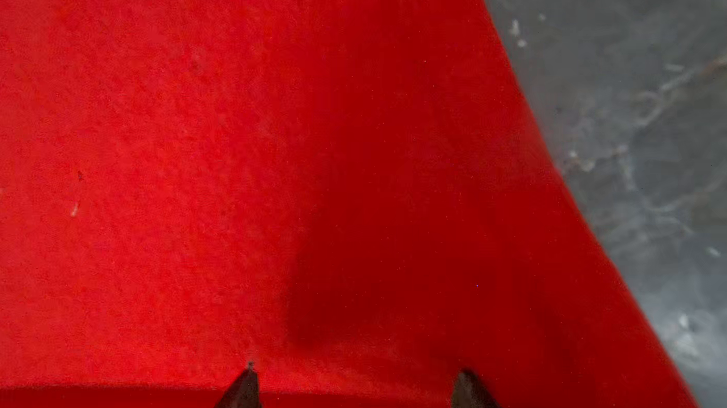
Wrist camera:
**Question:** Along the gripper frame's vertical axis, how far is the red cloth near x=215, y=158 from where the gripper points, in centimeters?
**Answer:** Up: 4.6 centimetres

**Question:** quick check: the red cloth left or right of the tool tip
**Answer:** Left

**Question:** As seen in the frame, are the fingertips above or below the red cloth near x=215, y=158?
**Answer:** Below

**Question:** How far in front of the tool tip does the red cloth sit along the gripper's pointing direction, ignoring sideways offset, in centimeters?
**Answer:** 3.9 centimetres

